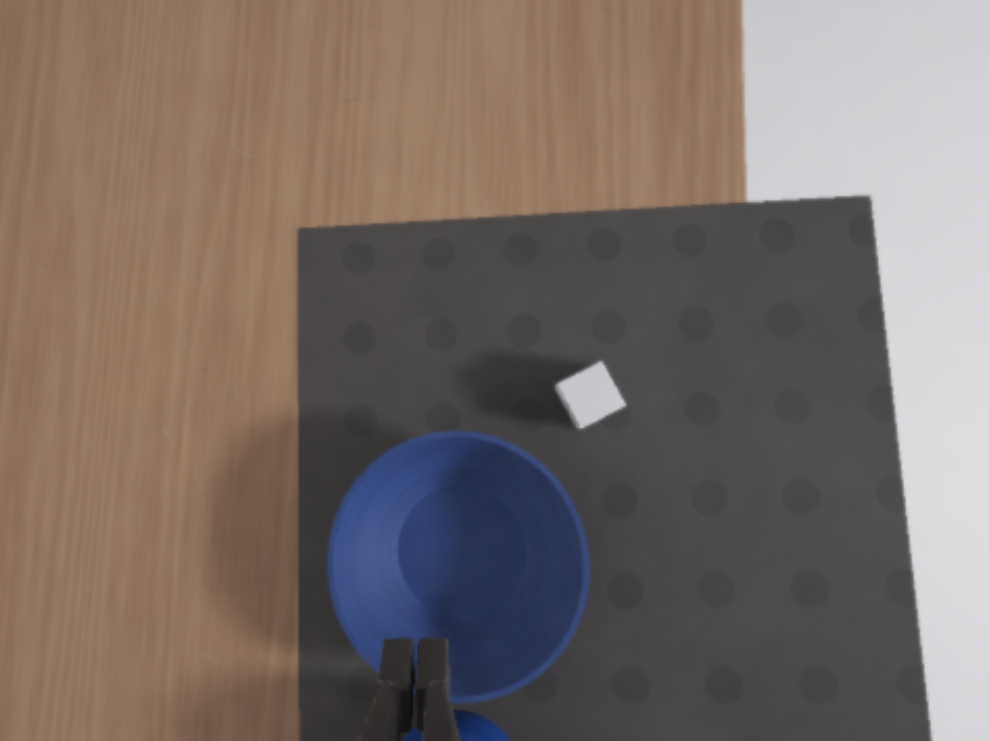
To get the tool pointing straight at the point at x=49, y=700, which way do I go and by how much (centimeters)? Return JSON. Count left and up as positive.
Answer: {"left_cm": 21.9, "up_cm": -18.5}
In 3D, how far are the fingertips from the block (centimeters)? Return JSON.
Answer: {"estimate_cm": 20.7}
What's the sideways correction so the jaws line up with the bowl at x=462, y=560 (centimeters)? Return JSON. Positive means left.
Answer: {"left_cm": -1.5}
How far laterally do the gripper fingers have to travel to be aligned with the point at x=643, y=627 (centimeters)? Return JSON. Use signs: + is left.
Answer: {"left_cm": -11.1}
